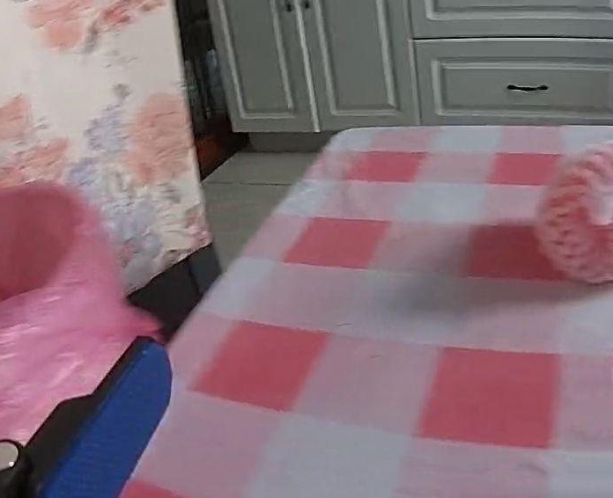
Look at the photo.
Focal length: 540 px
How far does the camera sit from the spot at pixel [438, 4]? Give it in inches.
About 60 in
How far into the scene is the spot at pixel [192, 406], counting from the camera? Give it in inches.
About 10 in
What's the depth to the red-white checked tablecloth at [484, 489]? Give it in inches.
About 7 in
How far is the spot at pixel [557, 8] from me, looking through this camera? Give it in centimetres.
About 137 cm
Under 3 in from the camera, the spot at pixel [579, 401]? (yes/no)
No
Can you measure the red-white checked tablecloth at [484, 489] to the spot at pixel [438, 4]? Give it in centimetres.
About 162 cm
